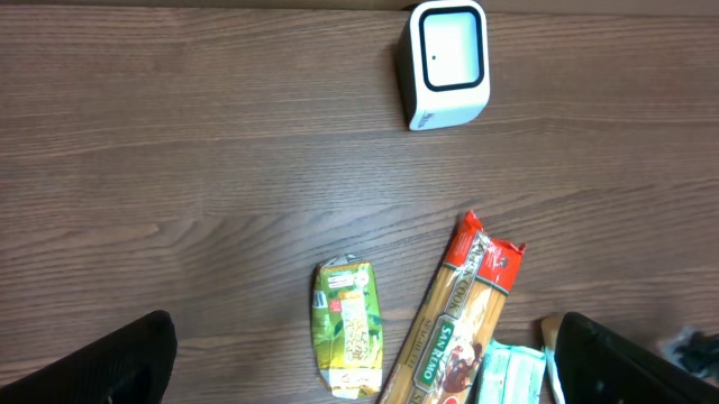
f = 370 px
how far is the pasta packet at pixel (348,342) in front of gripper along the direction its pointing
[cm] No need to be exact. The axial distance from the jaws to the pasta packet at pixel (348,342) is 20 cm.
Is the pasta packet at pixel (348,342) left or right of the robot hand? The pasta packet at pixel (348,342) lies to the gripper's left.
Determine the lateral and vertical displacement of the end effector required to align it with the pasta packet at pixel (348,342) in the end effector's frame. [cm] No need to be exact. Aligning the claw with the pasta packet at pixel (348,342) in the tool frame takes 1 cm left and 22 cm down.
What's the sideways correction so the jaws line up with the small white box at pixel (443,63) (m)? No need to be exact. The TCP must translate sideways to align with the small white box at pixel (443,63), by 0.09 m right.
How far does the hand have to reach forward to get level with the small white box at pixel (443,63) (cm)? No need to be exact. Along where the gripper points, the separation between its tips and the small white box at pixel (443,63) is 35 cm.
